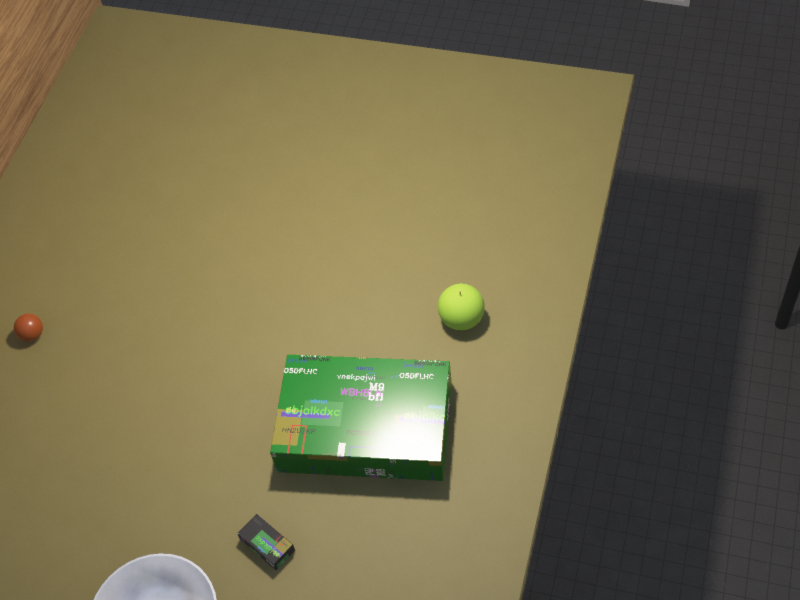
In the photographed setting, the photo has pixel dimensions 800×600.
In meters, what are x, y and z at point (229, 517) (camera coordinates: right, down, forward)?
(-0.233, 0.298, 1.668)

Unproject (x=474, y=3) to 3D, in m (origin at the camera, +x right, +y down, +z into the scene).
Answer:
(0.201, -0.799, 3.286)

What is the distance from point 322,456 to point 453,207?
50.0 centimetres

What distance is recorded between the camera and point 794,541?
2.375m

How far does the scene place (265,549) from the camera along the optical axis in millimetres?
1615

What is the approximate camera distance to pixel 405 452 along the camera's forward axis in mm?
1633

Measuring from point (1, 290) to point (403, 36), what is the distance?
161.8 centimetres

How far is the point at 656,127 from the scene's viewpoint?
2991 mm

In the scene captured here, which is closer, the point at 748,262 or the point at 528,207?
the point at 528,207

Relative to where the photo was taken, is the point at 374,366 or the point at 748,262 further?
the point at 748,262

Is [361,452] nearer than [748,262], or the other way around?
[361,452]

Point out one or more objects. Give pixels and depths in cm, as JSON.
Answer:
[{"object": "ball", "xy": [28, 327], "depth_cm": 182.6}]

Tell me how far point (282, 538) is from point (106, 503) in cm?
26.5

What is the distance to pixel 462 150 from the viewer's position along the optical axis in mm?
2001

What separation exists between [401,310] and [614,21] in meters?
1.660

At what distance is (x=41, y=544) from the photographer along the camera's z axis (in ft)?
5.473

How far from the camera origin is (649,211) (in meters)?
2.849

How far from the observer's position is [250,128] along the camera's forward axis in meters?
2.066
